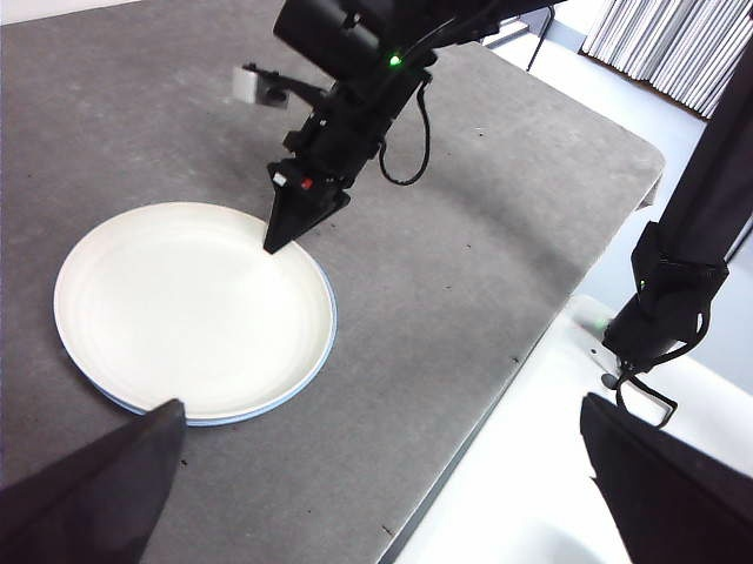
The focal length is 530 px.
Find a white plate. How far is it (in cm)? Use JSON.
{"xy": [177, 306], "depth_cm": 46.7}
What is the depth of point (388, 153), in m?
0.734
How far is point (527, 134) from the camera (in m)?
0.866
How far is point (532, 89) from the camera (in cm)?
97.9
